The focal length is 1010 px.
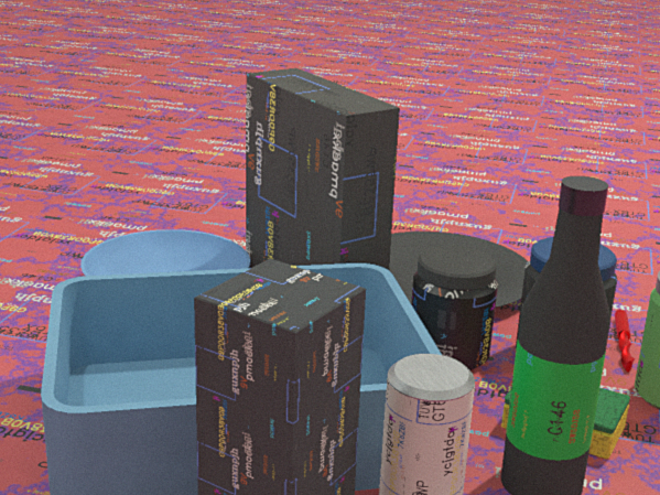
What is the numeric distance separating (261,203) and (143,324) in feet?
0.645

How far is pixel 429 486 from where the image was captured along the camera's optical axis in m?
0.607

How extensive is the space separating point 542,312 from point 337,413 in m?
0.163

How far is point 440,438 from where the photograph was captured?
594 mm

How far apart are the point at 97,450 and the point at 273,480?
152mm

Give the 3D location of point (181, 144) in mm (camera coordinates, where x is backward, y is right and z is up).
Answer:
(-1456, -212, 146)

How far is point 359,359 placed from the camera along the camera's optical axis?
592mm

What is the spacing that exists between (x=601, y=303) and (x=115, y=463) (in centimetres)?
33.6

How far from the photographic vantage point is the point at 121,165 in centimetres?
136.0

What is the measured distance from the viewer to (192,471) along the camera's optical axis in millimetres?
682

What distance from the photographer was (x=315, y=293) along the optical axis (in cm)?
56.7

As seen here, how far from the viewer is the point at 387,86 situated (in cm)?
183.3

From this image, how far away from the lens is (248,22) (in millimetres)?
2344

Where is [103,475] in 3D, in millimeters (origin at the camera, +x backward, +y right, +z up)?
(-669, -149, -150)

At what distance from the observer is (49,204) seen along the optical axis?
47.91 inches

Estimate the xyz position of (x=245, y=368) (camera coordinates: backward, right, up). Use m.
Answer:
(-0.553, -0.046, -0.066)
